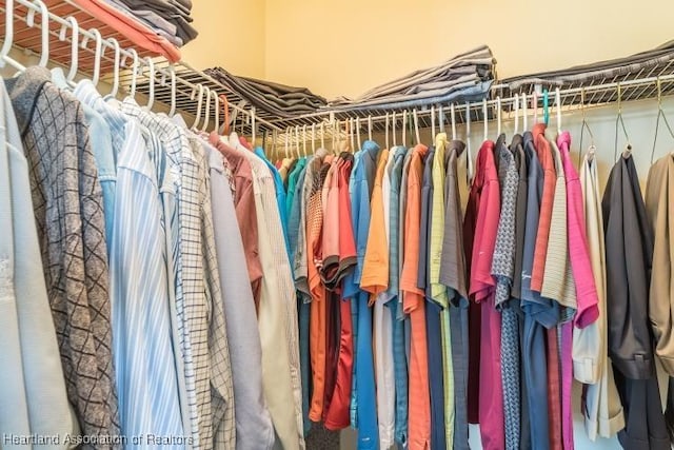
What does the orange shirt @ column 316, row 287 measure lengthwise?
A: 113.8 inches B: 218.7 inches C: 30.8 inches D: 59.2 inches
C
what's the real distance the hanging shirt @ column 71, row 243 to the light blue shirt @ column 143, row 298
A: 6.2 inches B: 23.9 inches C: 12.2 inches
A
